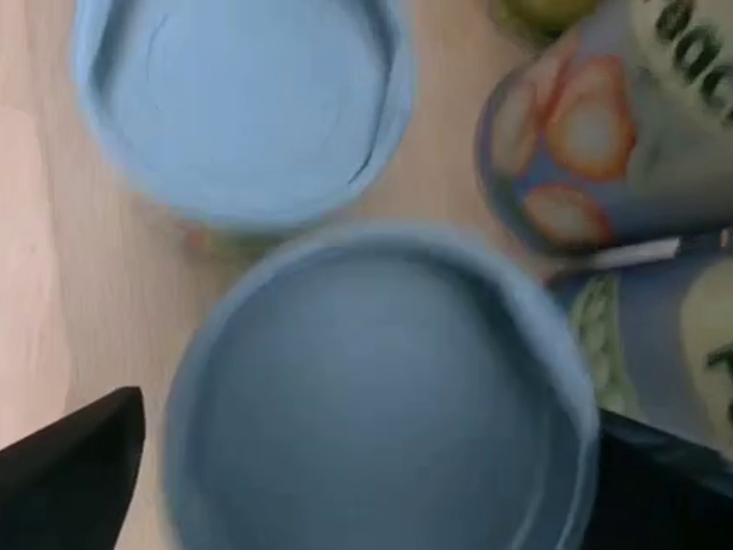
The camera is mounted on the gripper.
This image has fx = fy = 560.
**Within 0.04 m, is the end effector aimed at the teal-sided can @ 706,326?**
No.

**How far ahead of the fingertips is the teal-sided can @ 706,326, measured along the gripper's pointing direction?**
About 1.0 cm.

